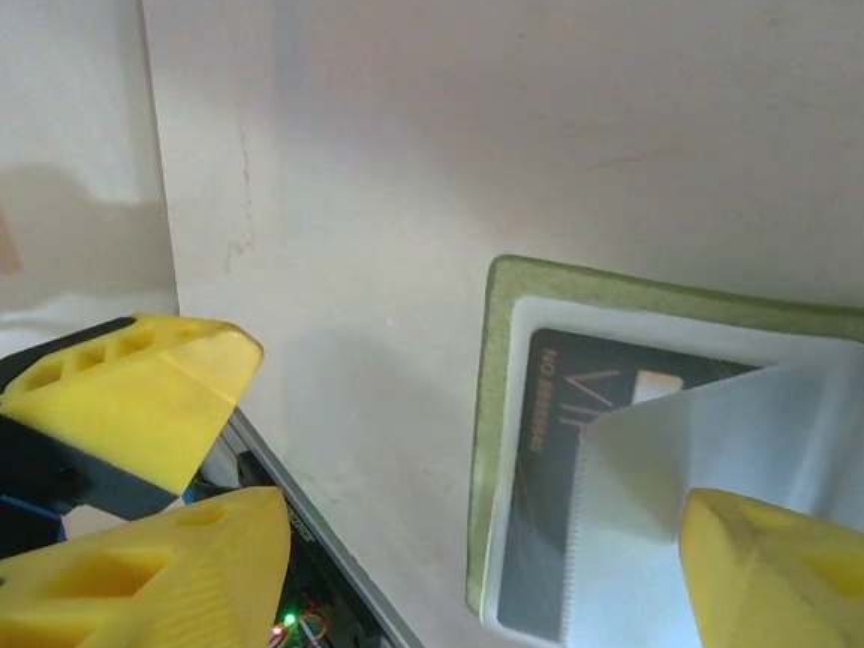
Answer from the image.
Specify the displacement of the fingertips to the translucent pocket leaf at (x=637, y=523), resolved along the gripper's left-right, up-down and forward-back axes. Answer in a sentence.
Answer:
The gripper-frame move from the fingertips to the translucent pocket leaf at (x=637, y=523) is 3.0 centimeters right, 1.6 centimeters down and 1.4 centimeters forward.
